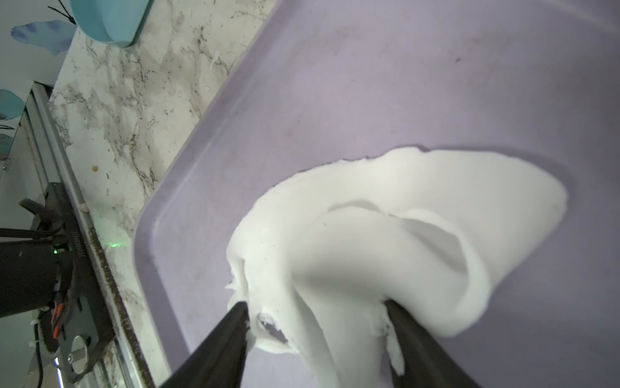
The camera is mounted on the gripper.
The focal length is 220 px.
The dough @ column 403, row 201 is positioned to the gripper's right.
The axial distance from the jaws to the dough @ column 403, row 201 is 2.3 cm.
